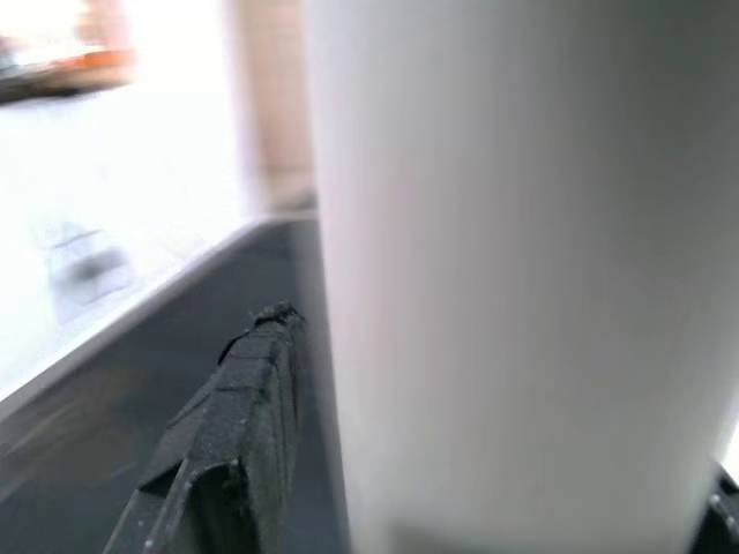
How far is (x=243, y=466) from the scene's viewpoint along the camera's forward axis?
0.200 ft

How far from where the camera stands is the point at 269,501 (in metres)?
0.068

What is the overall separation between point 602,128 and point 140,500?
6.7 cm

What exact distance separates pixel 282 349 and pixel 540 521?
0.047 meters

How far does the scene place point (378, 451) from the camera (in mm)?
63

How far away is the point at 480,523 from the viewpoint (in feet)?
0.203

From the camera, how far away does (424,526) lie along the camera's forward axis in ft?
0.211

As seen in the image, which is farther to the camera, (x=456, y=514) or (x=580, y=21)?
(x=456, y=514)

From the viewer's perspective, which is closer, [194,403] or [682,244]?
[682,244]

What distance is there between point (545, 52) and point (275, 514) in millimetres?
70

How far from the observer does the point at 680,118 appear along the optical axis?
0.044 m

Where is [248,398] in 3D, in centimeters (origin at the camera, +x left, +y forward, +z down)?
(1.8, 6.8, 1.8)

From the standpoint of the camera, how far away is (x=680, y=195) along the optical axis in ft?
0.152

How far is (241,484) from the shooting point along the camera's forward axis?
0.060m

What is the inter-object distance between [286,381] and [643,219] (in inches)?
2.30

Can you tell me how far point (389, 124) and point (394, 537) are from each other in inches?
2.27

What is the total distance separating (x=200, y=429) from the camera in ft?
0.210

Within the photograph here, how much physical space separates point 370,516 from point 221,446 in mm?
25

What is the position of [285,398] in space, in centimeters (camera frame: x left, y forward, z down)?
(1.4, 7.8, 2.1)

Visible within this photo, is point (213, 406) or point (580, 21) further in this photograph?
point (213, 406)

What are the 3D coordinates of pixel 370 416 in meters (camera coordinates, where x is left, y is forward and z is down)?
(0.000, 0.061, 0.019)
